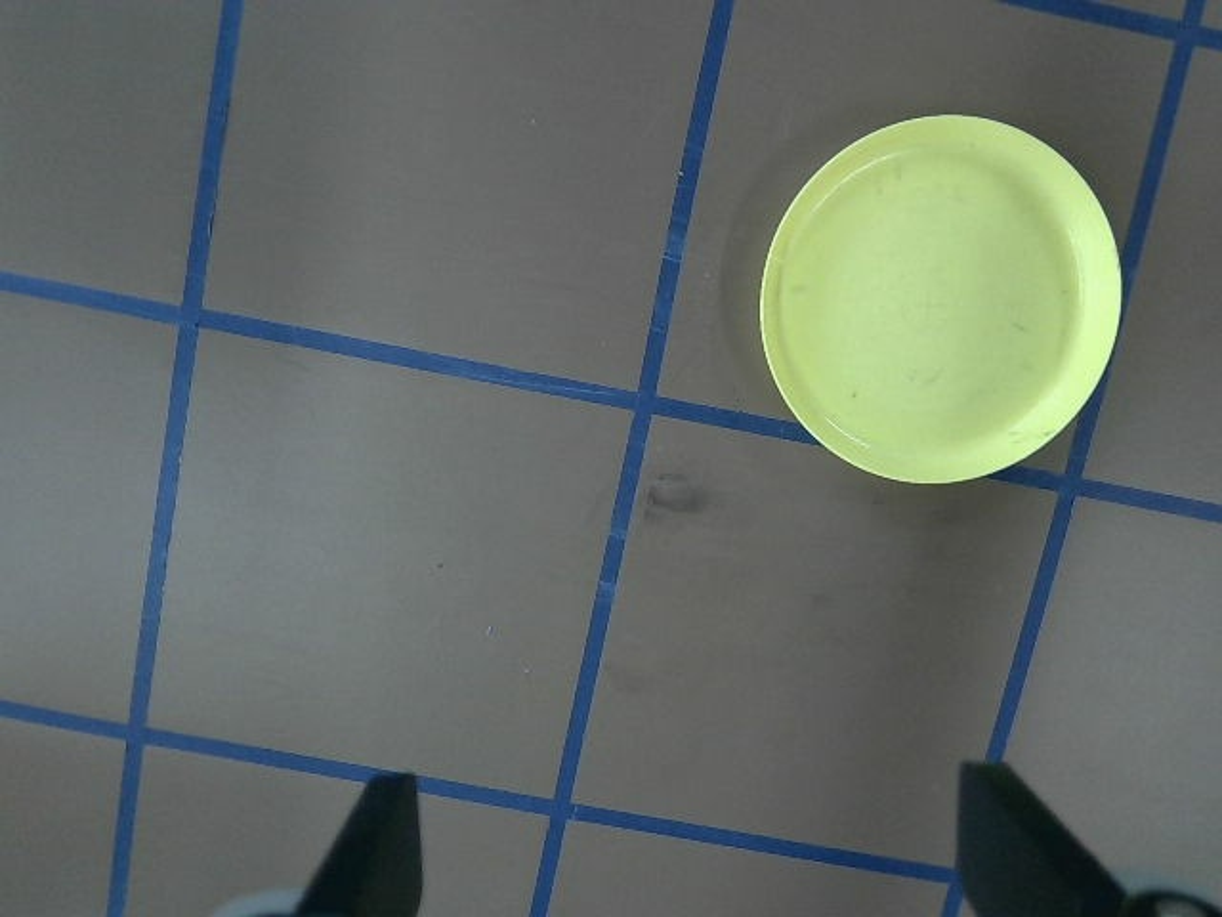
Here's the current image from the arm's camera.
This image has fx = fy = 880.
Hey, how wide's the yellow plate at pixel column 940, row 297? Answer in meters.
0.183 m
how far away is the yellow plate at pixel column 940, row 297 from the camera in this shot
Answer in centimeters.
46.3 cm
